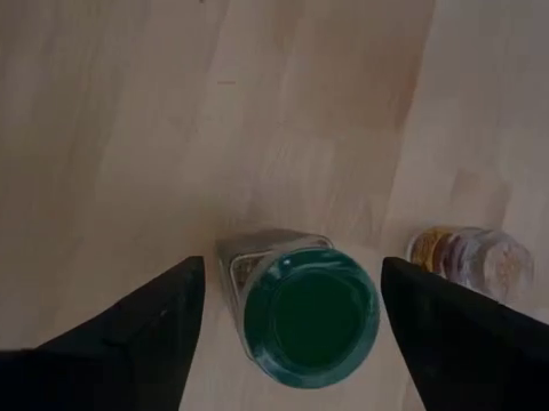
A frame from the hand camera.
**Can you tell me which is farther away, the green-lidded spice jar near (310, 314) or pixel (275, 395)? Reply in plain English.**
Between the green-lidded spice jar near (310, 314) and pixel (275, 395), the more distant from the lens is pixel (275, 395).

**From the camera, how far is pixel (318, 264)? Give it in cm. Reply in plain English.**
From where the picture was taken, pixel (318, 264) is about 11.0 centimeters away.

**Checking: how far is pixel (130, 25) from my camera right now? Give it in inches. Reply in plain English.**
Along the camera's viewing axis, pixel (130, 25) is 8.2 inches out.

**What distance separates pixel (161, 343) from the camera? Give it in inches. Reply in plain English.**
Relative to the camera, pixel (161, 343) sits at a depth of 2.8 inches.

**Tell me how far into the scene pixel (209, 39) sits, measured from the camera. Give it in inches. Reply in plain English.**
Pixel (209, 39) sits 8.6 inches from the camera.

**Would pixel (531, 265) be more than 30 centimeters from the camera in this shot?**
no

